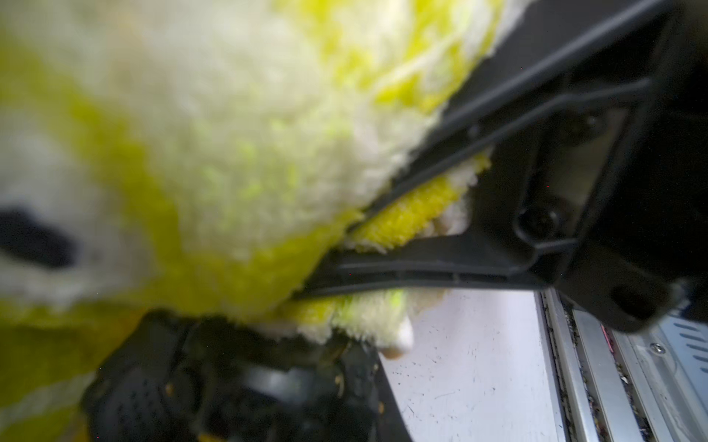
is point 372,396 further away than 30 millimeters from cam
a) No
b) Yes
b
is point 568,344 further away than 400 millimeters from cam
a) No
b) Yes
a
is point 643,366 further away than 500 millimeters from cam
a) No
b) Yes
a
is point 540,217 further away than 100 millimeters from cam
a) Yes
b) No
b
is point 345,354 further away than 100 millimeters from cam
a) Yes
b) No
b
